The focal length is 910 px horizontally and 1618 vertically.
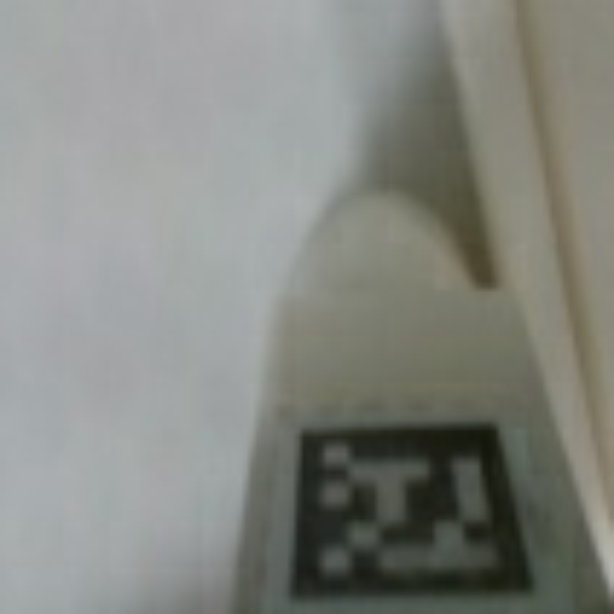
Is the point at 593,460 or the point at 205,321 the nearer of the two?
the point at 593,460

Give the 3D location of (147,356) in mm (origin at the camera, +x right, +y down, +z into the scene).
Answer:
(-25, 4, 145)

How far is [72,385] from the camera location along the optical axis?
0.145 meters

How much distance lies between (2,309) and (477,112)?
0.076 metres

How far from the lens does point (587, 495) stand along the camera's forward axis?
121 mm

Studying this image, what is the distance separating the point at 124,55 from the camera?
0.450 feet

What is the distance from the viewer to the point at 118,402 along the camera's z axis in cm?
14.6

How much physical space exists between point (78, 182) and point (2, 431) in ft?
0.085

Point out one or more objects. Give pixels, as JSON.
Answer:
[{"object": "held leg", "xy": [419, 558]}]

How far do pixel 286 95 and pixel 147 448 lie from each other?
0.039m

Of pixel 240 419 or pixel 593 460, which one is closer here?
pixel 593 460

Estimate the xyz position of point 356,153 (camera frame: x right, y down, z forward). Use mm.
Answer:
(8, -13, 139)

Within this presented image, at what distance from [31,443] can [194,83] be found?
42 mm

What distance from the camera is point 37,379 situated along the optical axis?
0.145m

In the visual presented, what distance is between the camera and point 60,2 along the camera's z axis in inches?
5.36

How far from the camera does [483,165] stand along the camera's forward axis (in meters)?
0.121

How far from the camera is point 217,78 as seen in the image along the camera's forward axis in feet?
0.452
